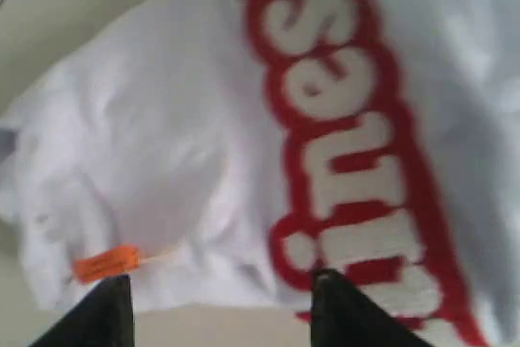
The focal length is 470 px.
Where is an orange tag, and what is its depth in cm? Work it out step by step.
Position in the image: (107, 262)
Opposite edges: (117, 246), (126, 273)
Size in the image = sqrt((126 - 117)**2 + (273 - 246)**2) = 28 px
Real size ~ 1.5 cm
Depth = focal length * real size / size in the image = 470 * 1.5 / 28 = 25.2 cm
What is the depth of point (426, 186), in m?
0.205
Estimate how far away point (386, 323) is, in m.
0.089
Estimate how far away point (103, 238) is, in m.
0.263
